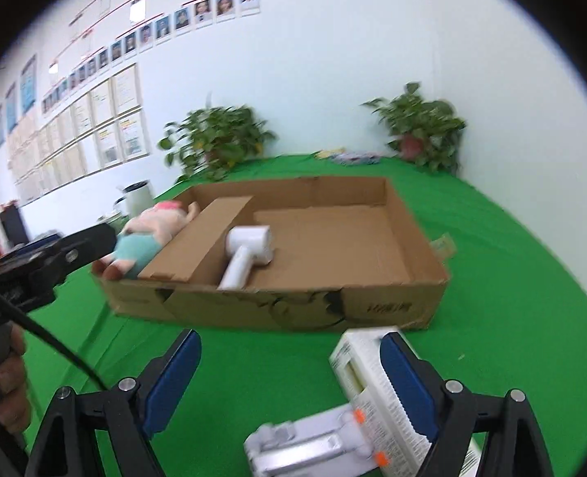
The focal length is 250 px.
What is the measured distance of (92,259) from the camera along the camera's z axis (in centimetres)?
11.3

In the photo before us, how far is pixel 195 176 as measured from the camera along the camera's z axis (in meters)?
1.039

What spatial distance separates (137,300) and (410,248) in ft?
1.241

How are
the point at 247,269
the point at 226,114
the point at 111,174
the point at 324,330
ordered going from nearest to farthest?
1. the point at 324,330
2. the point at 247,269
3. the point at 226,114
4. the point at 111,174

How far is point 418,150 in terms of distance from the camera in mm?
955

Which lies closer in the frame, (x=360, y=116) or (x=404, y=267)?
(x=404, y=267)

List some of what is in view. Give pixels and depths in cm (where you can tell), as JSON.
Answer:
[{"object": "cardboard tray", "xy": [280, 302], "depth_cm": 23.6}, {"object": "grey plastic holder", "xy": [308, 458], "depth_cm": 13.0}, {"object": "green table", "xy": [513, 306]}, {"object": "white carton", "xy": [374, 372], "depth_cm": 17.1}]

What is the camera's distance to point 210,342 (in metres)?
0.265

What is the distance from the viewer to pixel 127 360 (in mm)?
234

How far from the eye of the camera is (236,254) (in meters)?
0.352

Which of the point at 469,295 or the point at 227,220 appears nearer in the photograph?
the point at 469,295

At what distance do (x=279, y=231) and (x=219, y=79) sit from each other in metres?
1.083

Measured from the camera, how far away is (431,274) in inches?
10.08

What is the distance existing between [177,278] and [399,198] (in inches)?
14.41

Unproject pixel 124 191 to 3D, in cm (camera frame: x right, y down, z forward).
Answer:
(-46.7, -14.3, 57.6)

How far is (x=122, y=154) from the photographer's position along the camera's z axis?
1.322 metres

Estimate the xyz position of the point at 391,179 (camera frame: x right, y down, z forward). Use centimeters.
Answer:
(33.3, -20.7, 79.8)

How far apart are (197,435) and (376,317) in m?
0.211
